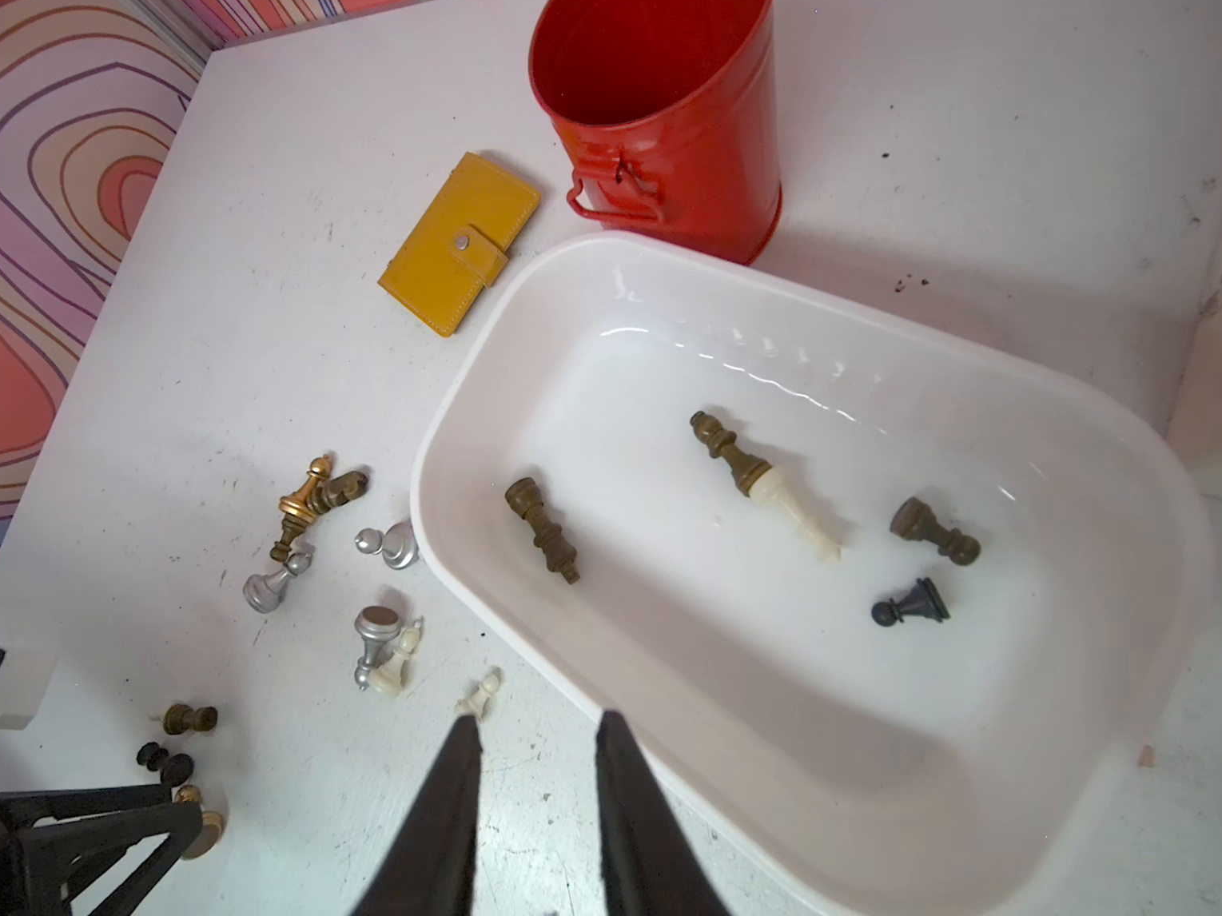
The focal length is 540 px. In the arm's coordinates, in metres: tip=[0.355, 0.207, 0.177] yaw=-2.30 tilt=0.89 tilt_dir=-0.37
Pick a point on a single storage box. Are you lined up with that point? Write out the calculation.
Single storage box: pixel (755, 703)
Where the gripper would land if lowered straight down: (693, 682)
Error right in the image: about 0.026 m
Error up in the image: about -0.006 m
Image right, in the arm's axes = (cos(yaw), sin(yaw)) = (cos(-2.30), sin(-2.30)) = (-0.666, -0.746)
Image up, in the arm's axes = (-sin(yaw), cos(yaw)) = (0.746, -0.666)
Move = error right * image right + error up * image up = 0.026 * (-0.666, -0.746) + (-0.006) * (0.746, -0.666) = (-0.022, -0.015) m
Target = tip + move = (0.355, 0.207) + (-0.022, -0.015) = (0.333, 0.192) m
Distance to move = sqrt((-0.022)^2 + (-0.015)^2) = 0.027 m
Lined up (within 0.02 m)? 0.027 >= 0.02, so no
